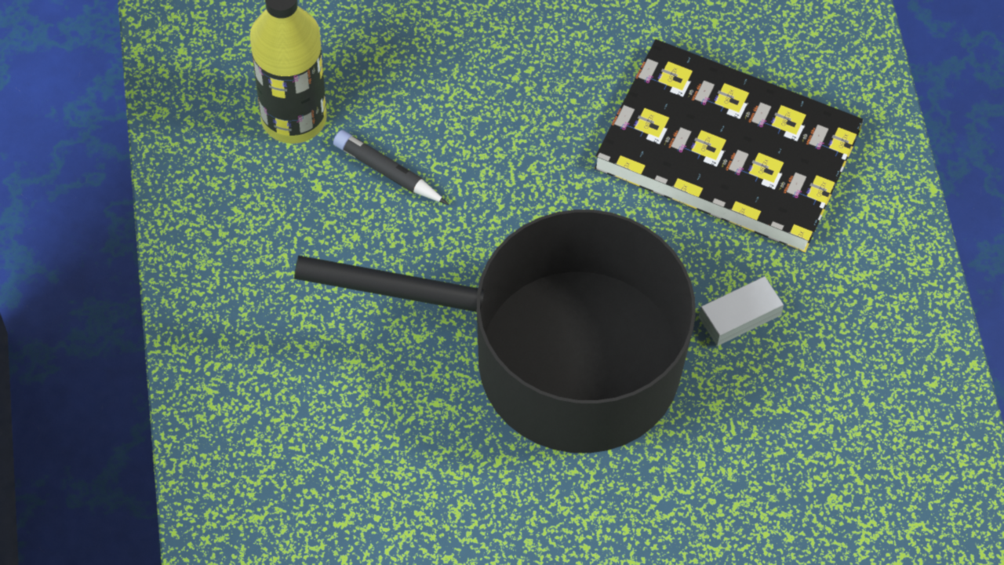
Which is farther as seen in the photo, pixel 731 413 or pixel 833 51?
pixel 833 51

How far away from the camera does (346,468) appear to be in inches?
87.30

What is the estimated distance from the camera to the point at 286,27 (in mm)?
2234

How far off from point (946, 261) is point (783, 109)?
0.222 meters

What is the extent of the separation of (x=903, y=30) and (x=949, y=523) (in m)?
1.288

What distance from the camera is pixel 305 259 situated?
215.8 cm

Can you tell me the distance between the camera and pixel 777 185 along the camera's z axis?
234.2 centimetres

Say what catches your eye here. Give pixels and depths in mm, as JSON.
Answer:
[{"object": "pot", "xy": [565, 325], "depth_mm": 2288}, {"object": "book", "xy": [729, 144], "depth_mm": 2363}]

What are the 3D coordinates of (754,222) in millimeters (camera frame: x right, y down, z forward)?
(247, -59, 2332)

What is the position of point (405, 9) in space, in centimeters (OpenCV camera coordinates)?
(-10.0, -28.2, 246.3)

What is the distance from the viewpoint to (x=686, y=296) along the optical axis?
2.201 metres

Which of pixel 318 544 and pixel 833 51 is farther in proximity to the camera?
pixel 833 51

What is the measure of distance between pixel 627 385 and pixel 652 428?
4.8 centimetres

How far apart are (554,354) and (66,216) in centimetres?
111.4

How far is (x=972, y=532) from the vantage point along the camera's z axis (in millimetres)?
2199

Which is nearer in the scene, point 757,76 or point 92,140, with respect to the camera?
point 757,76

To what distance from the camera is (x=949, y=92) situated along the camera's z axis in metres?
3.297

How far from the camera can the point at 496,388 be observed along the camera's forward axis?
7.221ft
